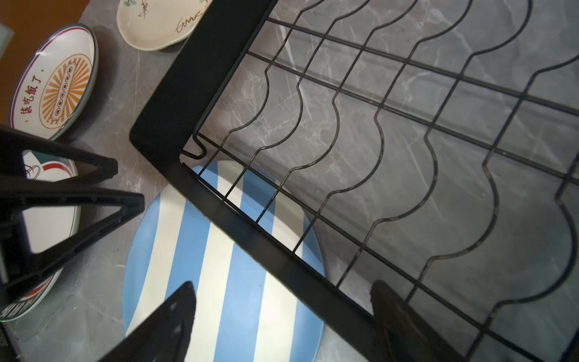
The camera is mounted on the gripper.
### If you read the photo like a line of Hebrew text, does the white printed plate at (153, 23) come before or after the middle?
after

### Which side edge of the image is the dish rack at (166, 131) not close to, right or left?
right

